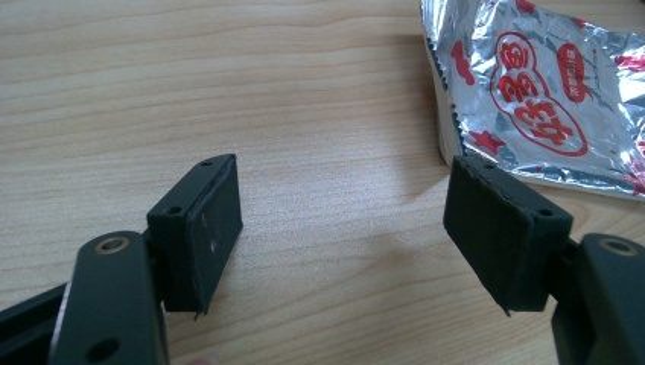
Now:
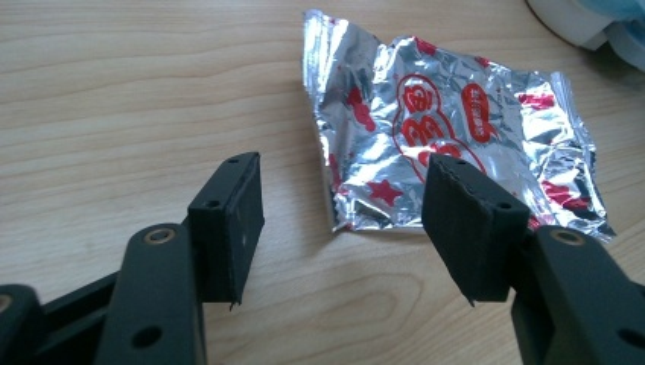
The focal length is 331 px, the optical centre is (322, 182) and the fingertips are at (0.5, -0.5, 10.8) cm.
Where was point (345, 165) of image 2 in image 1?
[451, 114]
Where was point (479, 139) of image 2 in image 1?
[574, 98]
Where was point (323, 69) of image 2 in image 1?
[436, 19]
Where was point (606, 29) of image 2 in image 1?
out of view
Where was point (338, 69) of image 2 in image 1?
[448, 21]
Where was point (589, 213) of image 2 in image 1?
out of view
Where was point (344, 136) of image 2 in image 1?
[450, 87]
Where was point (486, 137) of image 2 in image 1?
[580, 97]
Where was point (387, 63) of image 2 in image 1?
[486, 19]
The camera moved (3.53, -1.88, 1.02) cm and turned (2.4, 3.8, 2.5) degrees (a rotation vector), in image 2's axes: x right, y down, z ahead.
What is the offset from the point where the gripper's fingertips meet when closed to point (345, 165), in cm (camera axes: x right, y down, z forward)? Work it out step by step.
In image 1: (451, 114)
Lens distortion: small
Corrected for the turn = (451, 114) rotated by (-2.4, -3.8, -2.5) degrees = (423, 125)
Parallax in x = 423 - 345 = 78 px
Pixels from centre = 423 - 322 = 101 px
Depth = (focal length * move right - pixels from centre * move ahead) / parallax = (331 * 3.53 - 101 * 1.02) / 78 = (1168.43 - 103.02) / 78 = 1065.41 / 78 = 13.7 cm
Right of the camera = (x - centre x) * depth / focal length = (345 - 322) * 13.7 / 331 = 1.0 cm
Down from the camera = (y - centre y) * depth / focal length = (165 - 182) * 13.7 / 331 = -0.7 cm
Offset = (right, down, depth) - fingertips = (1.0, -0.7, 13.7) - (0.5, -0.5, 10.8) = (0.5, -0.2, 2.9) cm
Between the fingers? no
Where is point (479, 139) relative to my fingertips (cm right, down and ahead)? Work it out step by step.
In image 1: (574, 98)
Lens distortion: small
Corrected for the turn = (574, 98) rotated by (-2.4, -3.8, -2.5) degrees = (535, 106)
Parallax in x = 535 - 479 = 56 px
Pixels from centre = 535 - 322 = 213 px
Depth = (focal length * move right - pixels from centre * move ahead) / parallax = (331 * 3.53 - 213 * 1.02) / 56 = (1168.43 - 217.26) / 56 = 951.17 / 56 = 17.0 cm
Right of the camera = (x - centre x) * depth / focal length = (479 - 322) * 17.0 / 331 = 8.1 cm
Down from the camera = (y - centre y) * depth / focal length = (139 - 182) * 17.0 / 331 = -2.2 cm
Offset = (right, down, depth) - fingertips = (8.1, -2.2, 17.0) - (0.5, -0.5, 10.8) = (7.6, -1.7, 6.2) cm
Between the fingers? no
